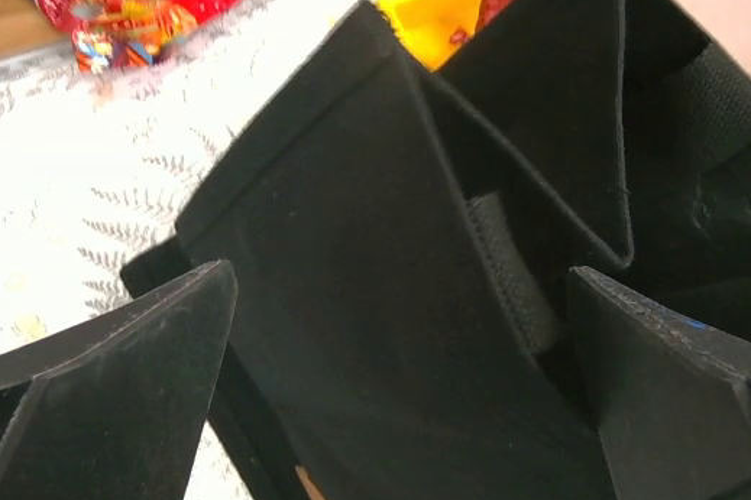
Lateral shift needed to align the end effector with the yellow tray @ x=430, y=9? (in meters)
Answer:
right: 0.02 m
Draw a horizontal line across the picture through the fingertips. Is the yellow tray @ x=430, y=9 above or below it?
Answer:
above
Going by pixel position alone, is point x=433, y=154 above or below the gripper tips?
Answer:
above
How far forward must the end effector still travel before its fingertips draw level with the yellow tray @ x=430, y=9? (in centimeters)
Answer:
33 cm
